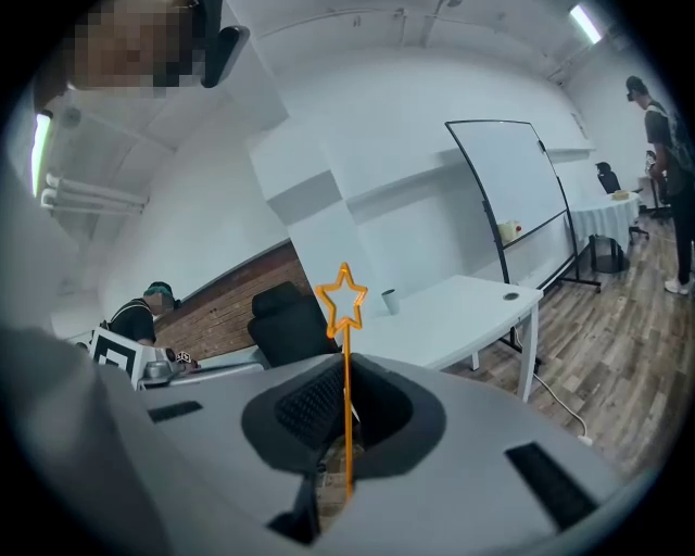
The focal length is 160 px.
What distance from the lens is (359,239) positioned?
0.945 meters

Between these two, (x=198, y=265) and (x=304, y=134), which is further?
(x=198, y=265)

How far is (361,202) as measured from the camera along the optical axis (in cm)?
107.3

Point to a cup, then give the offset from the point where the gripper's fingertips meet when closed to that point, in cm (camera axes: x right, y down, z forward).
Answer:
[390,302], offset (21.8, 7.0, 68.5)

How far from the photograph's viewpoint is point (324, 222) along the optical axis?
0.944 metres

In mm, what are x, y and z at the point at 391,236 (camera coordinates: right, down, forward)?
(302, -287, 1091)

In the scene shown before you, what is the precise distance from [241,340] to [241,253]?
797 mm

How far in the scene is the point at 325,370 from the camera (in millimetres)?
83

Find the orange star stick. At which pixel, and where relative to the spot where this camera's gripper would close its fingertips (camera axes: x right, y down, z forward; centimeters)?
(343, 306), offset (-1.8, 12.6, 89.1)

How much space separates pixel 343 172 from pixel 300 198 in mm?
331

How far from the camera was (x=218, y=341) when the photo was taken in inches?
50.90

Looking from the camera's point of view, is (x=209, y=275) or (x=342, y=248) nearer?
(x=342, y=248)

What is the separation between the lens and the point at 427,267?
3.619ft

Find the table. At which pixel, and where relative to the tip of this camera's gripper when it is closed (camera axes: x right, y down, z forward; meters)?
[478,302], offset (0.524, 0.045, 0.439)

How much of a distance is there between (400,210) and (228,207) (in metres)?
1.252

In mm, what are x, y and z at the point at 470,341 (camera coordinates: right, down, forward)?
(359, 187, 395)

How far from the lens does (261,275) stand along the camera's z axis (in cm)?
119.1

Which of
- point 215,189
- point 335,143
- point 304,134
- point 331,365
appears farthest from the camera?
point 215,189

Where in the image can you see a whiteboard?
(510, 179)

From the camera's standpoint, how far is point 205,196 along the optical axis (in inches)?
39.20

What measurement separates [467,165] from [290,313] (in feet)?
5.712

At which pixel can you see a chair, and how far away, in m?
[286, 323], 1.008 m
